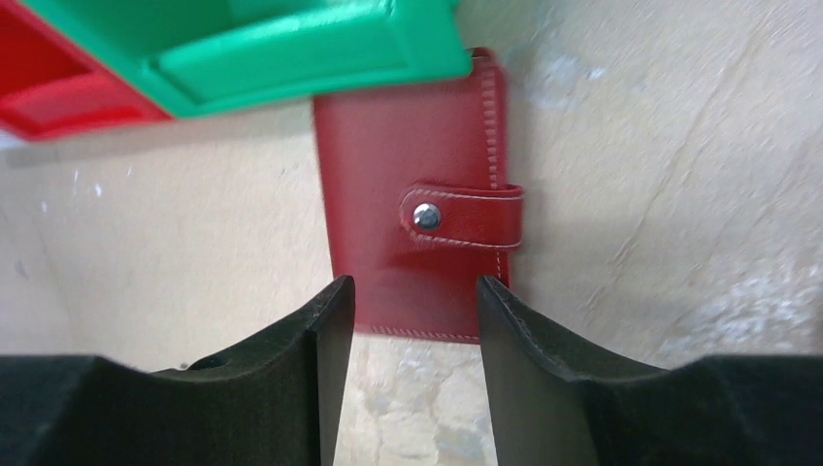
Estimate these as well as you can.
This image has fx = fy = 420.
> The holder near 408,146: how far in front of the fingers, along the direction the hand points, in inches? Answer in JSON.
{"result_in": 1.5}
